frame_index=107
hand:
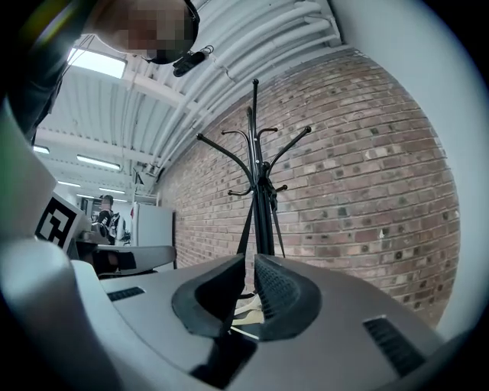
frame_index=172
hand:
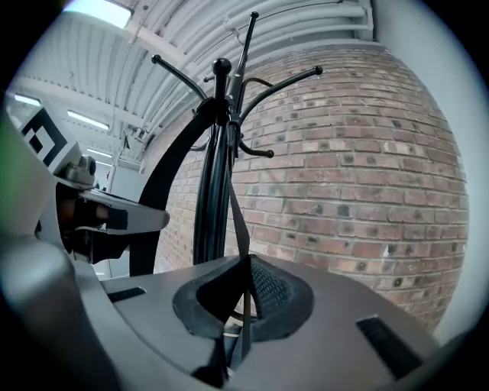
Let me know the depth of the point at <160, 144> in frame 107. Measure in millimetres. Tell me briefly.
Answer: I'd estimate 1566 millimetres.
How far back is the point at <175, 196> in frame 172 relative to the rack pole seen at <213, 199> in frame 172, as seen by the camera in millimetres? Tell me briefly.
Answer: Close to 711 millimetres.
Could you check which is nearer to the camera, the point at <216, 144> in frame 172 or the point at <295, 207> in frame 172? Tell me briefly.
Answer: The point at <216, 144> in frame 172, it seems.
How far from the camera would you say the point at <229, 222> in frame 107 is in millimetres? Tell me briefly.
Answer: It's 857 millimetres away.
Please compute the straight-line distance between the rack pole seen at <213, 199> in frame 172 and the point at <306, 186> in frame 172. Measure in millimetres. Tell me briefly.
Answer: I get 335 millimetres.
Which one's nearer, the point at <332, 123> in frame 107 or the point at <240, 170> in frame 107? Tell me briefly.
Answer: Closer: the point at <332, 123> in frame 107
